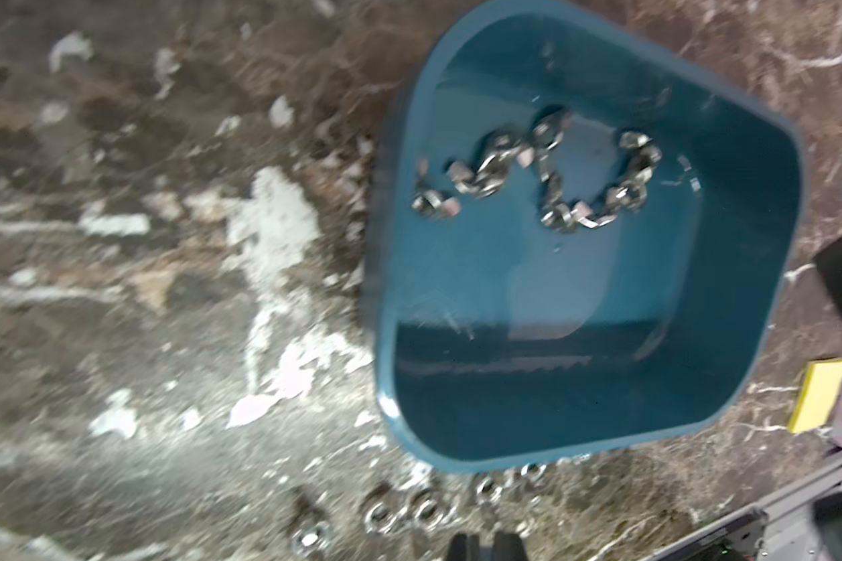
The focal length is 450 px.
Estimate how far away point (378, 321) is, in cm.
14.5
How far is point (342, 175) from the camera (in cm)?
18.9
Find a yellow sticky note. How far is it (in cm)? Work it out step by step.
Pixel: (824, 377)
Endpoints: (805, 430), (831, 359)
Size in pixels = √((831 - 805)² + (430 - 359)²) = 76 px
Actual size ≈ 8.0 cm
Depth = focal length × actual size / size in pixels = 450 × 8.0 / 76 = 47.4 cm
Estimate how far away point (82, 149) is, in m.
0.147
